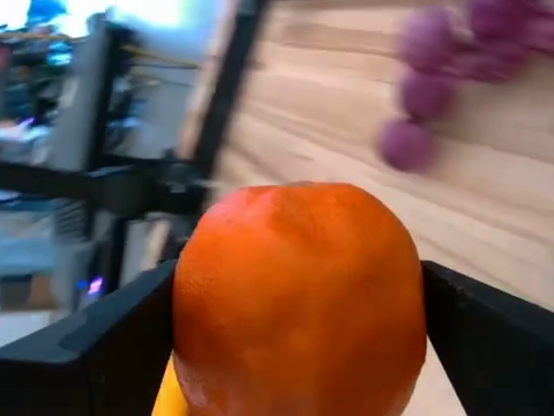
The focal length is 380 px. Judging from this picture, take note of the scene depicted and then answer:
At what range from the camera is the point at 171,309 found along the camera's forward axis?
9.2 cm

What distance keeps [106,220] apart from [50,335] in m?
0.918

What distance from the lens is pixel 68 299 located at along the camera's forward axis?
3.332 feet

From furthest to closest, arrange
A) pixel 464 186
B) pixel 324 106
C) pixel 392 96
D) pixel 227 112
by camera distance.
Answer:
pixel 227 112 → pixel 324 106 → pixel 392 96 → pixel 464 186

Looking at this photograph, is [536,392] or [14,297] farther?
[14,297]

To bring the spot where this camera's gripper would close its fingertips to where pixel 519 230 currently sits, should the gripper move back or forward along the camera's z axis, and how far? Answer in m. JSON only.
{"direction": "forward", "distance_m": 0.176}

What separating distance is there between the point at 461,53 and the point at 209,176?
453mm

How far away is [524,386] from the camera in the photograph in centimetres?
6.9

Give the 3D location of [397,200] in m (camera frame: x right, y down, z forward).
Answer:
(0.118, -0.007, 0.370)

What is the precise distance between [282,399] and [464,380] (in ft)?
0.142

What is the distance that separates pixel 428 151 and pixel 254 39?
0.408 m

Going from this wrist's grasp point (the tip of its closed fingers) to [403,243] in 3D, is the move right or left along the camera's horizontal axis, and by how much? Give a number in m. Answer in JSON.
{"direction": "right", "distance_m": 0.022}

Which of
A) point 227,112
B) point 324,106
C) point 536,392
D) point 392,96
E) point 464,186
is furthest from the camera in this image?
point 227,112

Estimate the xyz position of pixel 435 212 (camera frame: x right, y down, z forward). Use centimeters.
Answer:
(14.2, 0.4, 33.8)

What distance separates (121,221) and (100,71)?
1.172ft

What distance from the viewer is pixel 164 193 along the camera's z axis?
0.636 m

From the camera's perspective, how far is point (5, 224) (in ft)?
13.087

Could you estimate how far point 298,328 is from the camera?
7.4cm

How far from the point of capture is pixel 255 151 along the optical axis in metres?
0.569

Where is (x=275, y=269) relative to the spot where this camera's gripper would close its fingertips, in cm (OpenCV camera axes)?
(-0.8, -0.7, -3.3)

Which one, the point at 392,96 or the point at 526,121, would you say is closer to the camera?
the point at 526,121

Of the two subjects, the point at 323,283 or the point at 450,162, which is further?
the point at 450,162

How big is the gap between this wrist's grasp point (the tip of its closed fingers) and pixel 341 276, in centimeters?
3.4

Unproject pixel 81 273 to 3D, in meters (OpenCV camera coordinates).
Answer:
(-0.482, 0.161, 0.902)

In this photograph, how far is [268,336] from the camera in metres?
0.075

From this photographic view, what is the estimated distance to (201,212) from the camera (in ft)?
2.127

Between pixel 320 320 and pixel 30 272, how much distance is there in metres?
5.180
